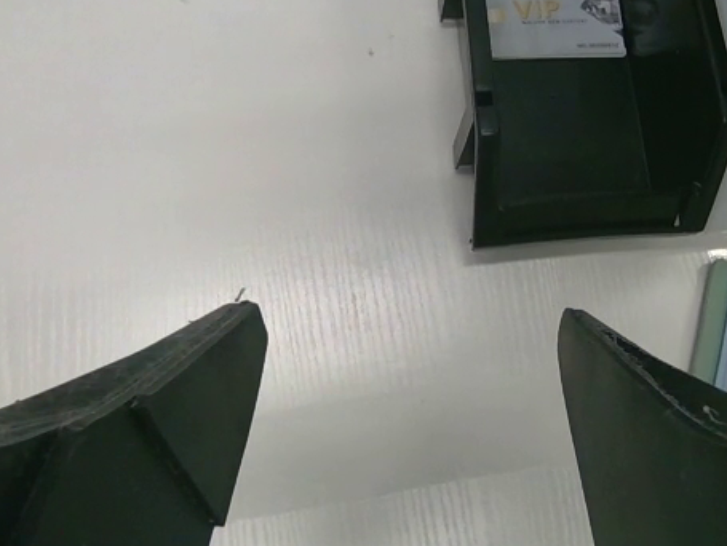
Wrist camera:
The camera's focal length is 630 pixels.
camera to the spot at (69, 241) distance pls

It's about 337 mm away.

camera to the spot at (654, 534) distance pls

It's about 82 mm away.

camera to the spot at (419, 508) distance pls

It's about 310 mm away.

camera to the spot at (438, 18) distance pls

It's about 354 mm away.

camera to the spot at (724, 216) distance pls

It's about 291 mm away.

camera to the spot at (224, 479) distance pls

It's about 127 mm away.

